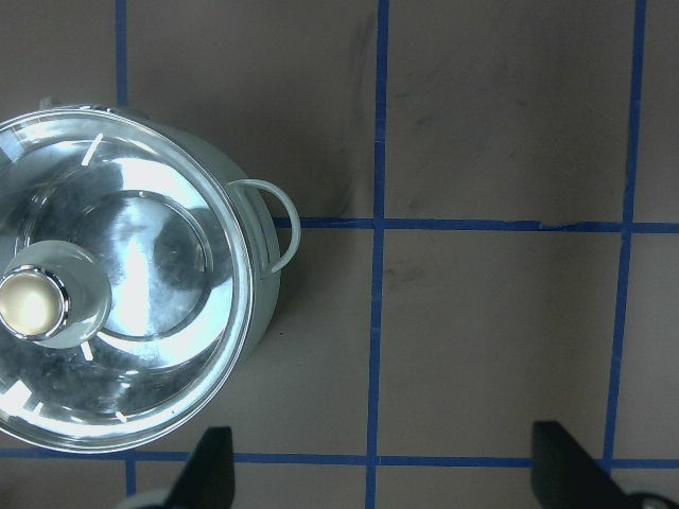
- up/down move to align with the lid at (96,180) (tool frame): Up 9.6 cm
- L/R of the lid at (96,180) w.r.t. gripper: Left
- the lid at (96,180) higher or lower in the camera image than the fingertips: Higher
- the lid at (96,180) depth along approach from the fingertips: 24.8 cm
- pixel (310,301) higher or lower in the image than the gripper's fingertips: Higher
